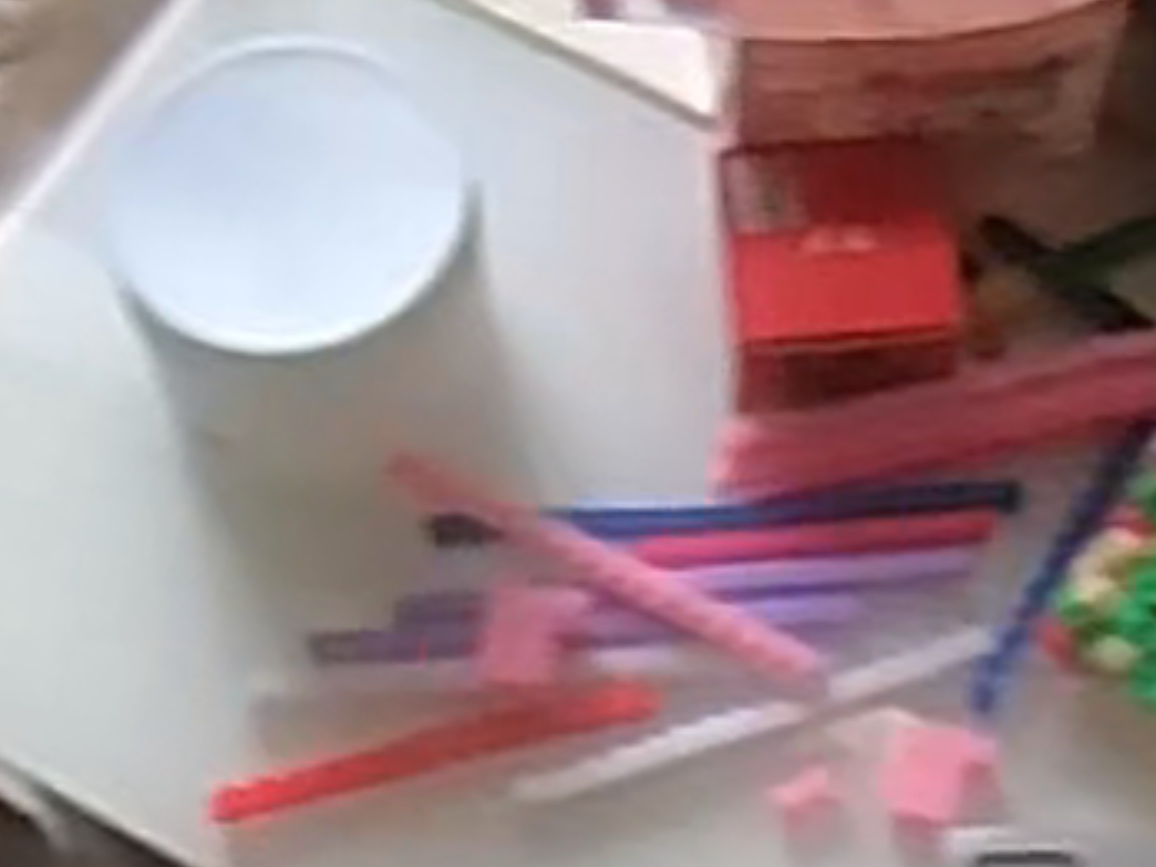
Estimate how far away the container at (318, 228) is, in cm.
56.2
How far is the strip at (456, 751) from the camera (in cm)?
54.9
